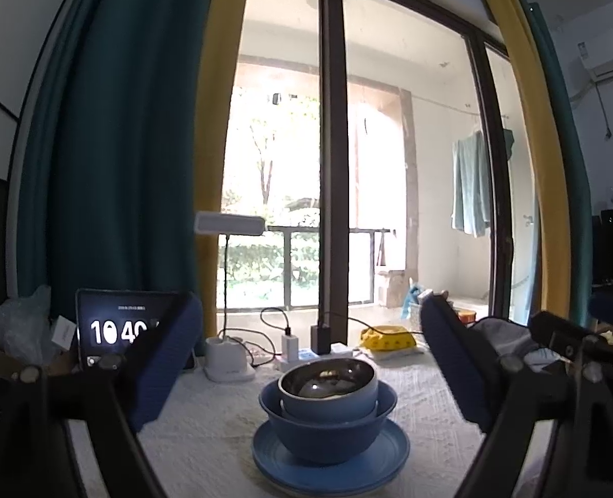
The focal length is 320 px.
shallower of the spot at <420, 409> and the plate @ <332, 479>: The plate @ <332, 479>.
the spot at <456, 151> to the spot at <505, 429> straight line: 2383mm.
line length the spot at <212, 376> to the spot at <105, 116>: 607mm.
stacked bowls (x, y): <328, 406>
